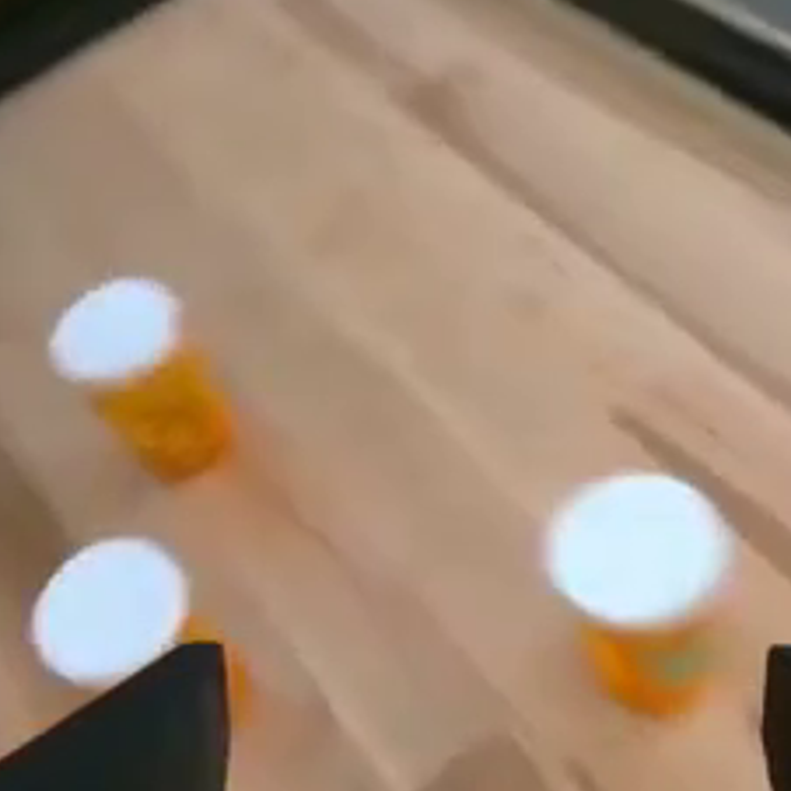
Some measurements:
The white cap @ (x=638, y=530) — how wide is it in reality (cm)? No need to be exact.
Roughly 5 centimeters.
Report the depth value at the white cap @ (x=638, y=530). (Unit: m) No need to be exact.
Roughly 0.29 meters.
